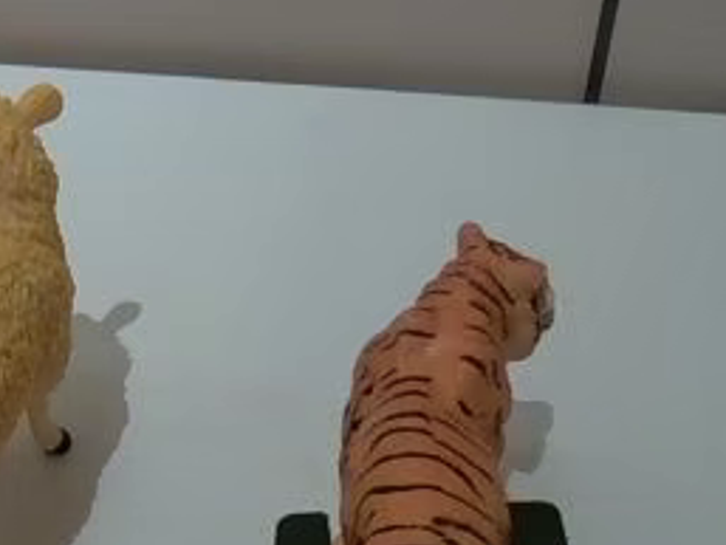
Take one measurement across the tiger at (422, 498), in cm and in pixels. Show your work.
Real size ≈ 2.4 cm
Edge pixels: (339, 491), (507, 507)
Apparent size = √((507 − 339)² + (507 − 491)²) = 169 px
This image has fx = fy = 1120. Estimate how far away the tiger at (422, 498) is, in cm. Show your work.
Distance = focal length × real size / apparent size = 1120 × 2.4 / 169 = 15.9 cm
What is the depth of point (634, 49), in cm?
30.8
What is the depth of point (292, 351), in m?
0.239
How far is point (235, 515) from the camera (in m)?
0.208
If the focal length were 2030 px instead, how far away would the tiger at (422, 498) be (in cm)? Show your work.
Distance = focal length × real size / apparent size = 2030 × 2.4 / 169 = 28.8 cm
